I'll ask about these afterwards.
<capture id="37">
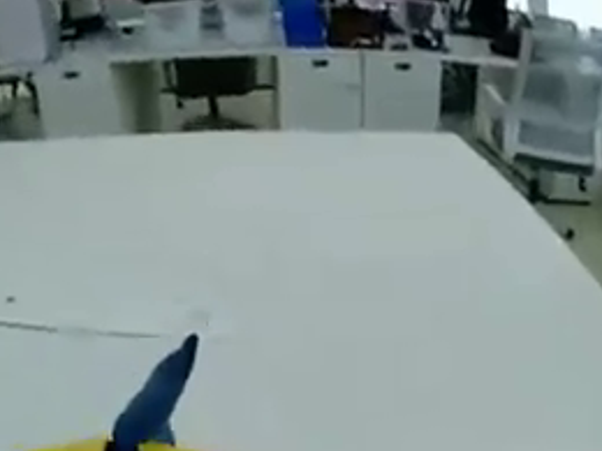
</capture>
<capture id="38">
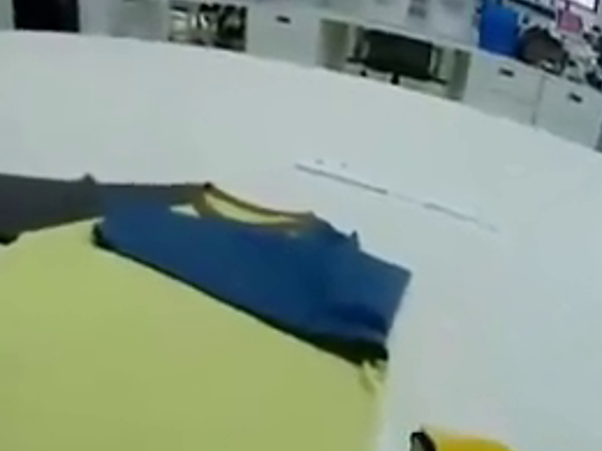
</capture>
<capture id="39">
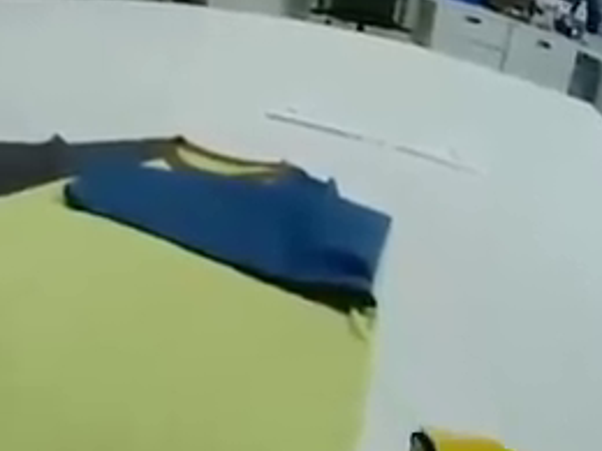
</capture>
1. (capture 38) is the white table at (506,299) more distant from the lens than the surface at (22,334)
yes
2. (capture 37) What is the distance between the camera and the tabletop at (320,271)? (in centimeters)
Approximately 52.4 cm.
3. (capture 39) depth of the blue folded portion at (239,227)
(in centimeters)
42.0 cm from the camera.
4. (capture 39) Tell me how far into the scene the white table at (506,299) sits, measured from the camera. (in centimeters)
It's 42.0 cm away.
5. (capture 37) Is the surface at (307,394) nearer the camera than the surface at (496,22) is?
yes
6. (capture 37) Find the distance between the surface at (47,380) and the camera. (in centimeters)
The camera is 34.7 cm from the surface at (47,380).
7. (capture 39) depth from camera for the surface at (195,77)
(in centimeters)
The depth is 71.4 cm.
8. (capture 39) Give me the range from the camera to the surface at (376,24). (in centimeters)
Its depth is about 319.8 cm.
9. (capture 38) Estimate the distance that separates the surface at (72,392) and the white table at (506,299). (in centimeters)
Somewhere around 41.6 cm.
